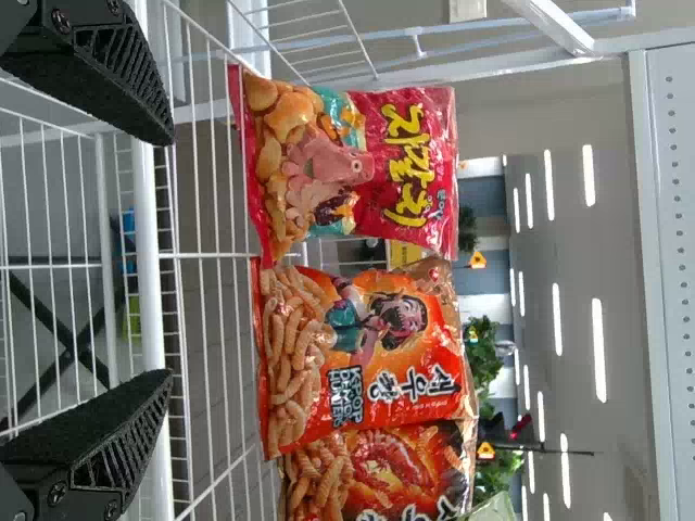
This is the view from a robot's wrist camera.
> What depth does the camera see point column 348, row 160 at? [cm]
Estimated at 36.2 cm.
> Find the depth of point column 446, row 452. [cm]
I'd say 41.7 cm.
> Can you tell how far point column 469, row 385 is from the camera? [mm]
It's about 426 mm away.
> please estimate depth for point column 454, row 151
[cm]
Maybe 43.3 cm.
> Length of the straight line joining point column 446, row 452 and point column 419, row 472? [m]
The distance is about 0.034 m.
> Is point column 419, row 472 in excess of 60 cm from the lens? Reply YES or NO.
NO
